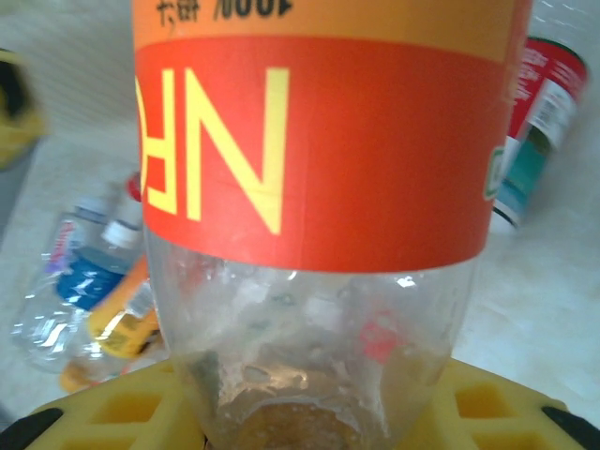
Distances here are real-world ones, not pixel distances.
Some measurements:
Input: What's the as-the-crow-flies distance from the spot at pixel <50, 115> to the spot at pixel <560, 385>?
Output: 431 mm.
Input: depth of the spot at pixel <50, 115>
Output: 330 mm.
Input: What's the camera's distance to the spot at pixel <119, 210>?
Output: 452 mm.
